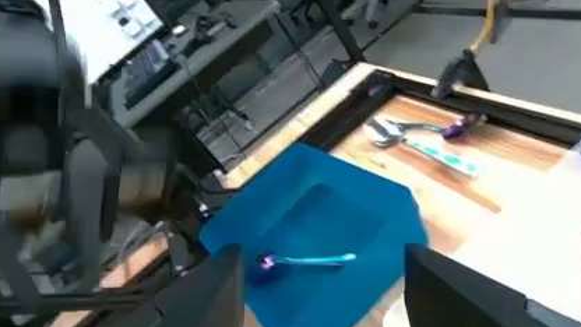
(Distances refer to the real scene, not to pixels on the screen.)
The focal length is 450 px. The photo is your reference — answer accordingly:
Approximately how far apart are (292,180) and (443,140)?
20.8 cm

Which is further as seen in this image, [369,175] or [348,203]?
[348,203]

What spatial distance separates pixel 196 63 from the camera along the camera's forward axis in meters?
1.027

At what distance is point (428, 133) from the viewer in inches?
22.97

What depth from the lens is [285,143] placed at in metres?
0.800

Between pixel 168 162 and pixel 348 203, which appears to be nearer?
pixel 168 162

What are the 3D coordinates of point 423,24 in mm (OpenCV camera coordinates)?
(878, -913, 3024)

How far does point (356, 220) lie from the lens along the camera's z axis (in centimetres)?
54.2

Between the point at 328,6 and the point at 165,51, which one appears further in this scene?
the point at 328,6

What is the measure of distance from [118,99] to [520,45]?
1940 millimetres

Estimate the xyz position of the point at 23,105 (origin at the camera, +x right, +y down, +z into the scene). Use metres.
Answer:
(-0.145, -0.031, 0.244)

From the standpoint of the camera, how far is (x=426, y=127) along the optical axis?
1.948 ft

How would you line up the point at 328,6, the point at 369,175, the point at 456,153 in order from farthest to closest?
the point at 328,6 → the point at 456,153 → the point at 369,175

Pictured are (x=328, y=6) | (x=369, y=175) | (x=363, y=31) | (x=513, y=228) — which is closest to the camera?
(x=513, y=228)

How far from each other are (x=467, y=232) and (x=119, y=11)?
3.056m

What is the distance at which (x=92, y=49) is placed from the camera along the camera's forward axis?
2977 millimetres

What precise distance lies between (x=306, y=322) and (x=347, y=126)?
0.376 meters

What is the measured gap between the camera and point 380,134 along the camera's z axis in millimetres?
637

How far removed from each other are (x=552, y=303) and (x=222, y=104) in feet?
10.972

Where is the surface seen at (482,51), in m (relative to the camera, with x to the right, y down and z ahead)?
(0.998, -0.582, 2.380)

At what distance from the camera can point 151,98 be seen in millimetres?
1010

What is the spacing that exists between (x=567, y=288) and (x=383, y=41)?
3.058m

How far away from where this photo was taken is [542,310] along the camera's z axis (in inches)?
2.77
